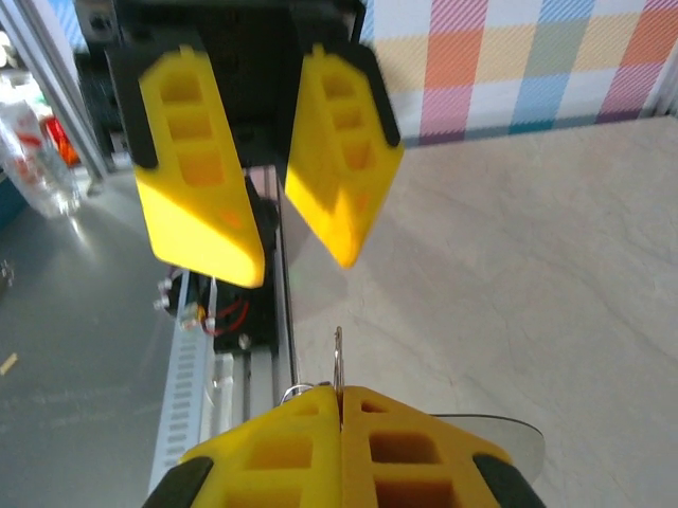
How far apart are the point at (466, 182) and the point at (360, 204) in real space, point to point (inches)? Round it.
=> 22 inches.
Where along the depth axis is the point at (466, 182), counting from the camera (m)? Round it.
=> 0.64 meters.
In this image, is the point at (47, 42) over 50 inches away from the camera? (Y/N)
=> N.
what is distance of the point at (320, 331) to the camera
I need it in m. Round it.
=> 0.46 meters.
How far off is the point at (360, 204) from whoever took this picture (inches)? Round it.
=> 5 inches.
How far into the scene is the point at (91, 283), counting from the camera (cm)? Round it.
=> 53 centimeters.
